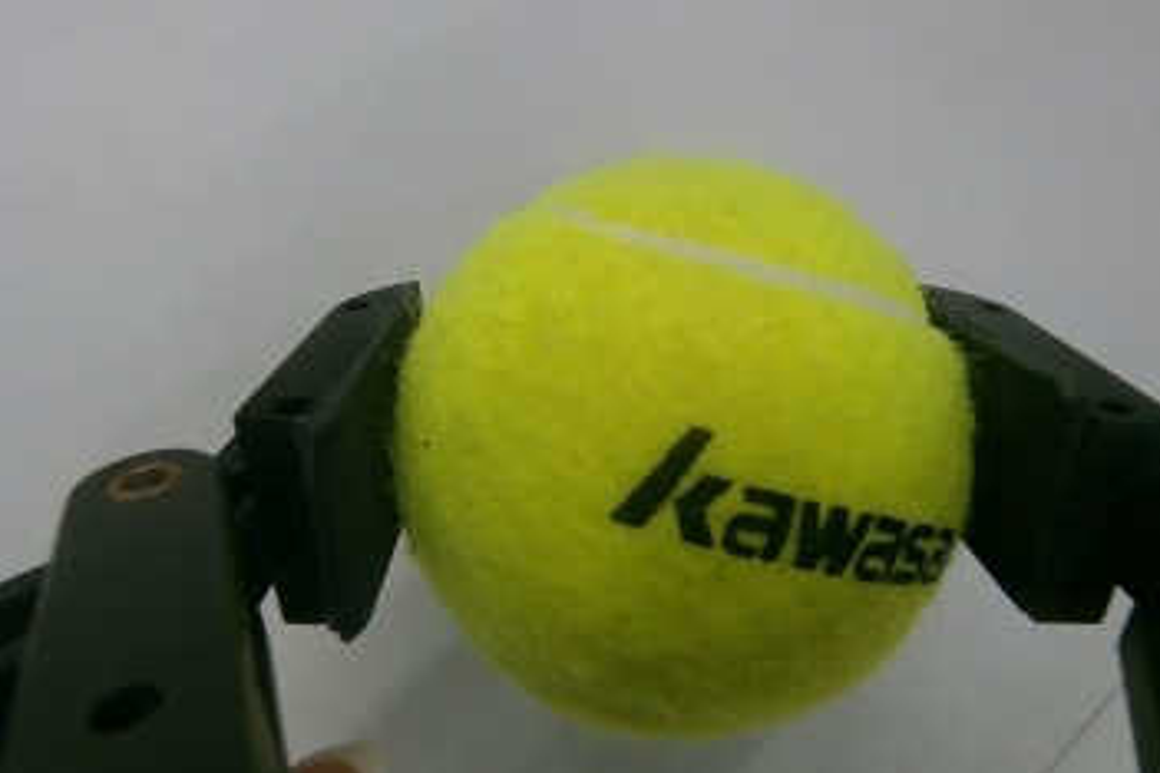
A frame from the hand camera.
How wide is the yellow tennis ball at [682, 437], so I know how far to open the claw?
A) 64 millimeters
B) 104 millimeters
A) 64 millimeters
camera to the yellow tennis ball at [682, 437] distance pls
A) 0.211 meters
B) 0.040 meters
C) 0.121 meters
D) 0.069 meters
D) 0.069 meters
